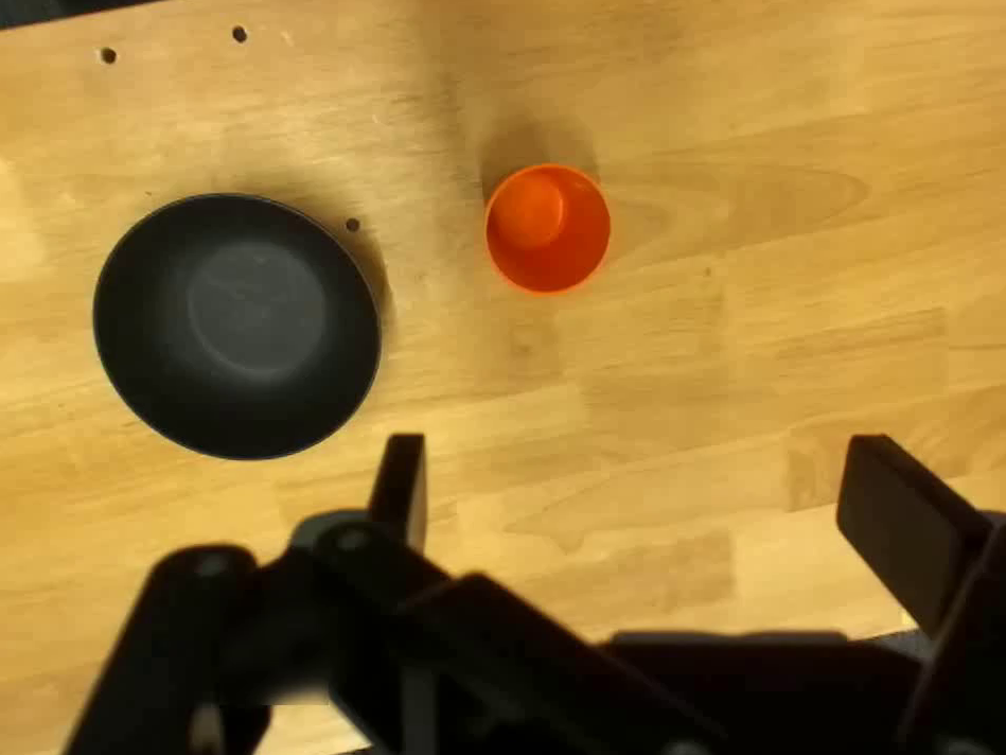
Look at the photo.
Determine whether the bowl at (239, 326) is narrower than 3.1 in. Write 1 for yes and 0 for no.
0
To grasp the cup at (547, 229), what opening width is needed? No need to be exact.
8 cm
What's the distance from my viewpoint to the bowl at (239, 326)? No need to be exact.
53 cm
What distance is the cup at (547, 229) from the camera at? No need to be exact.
52 cm
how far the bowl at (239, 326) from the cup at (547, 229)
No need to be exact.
22 cm
